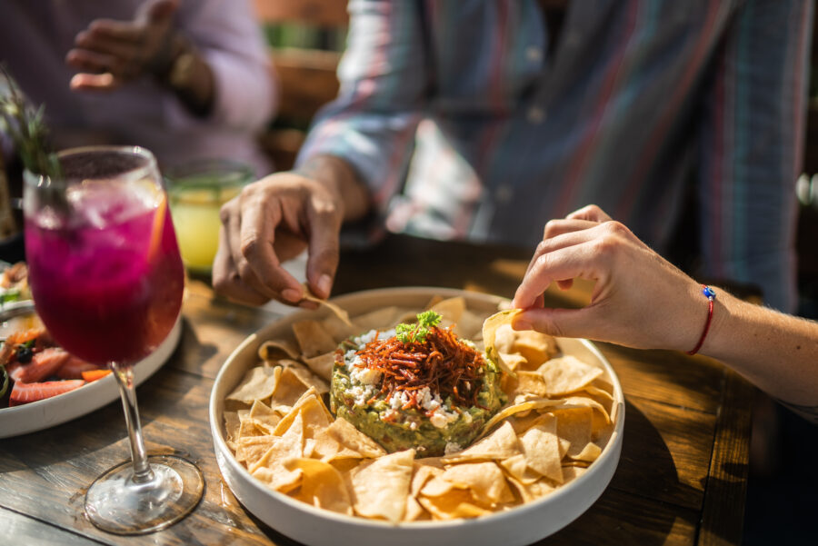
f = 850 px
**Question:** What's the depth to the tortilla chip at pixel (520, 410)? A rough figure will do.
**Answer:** I'd say 22 inches.

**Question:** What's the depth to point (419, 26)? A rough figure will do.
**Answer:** I'd say 41 inches.

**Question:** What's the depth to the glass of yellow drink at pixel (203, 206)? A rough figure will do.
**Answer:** I'd say 30 inches.

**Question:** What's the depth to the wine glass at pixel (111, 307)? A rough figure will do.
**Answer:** I'd say 19 inches.

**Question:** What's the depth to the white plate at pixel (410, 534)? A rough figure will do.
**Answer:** I'd say 18 inches.

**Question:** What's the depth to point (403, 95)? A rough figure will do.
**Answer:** I'd say 41 inches.

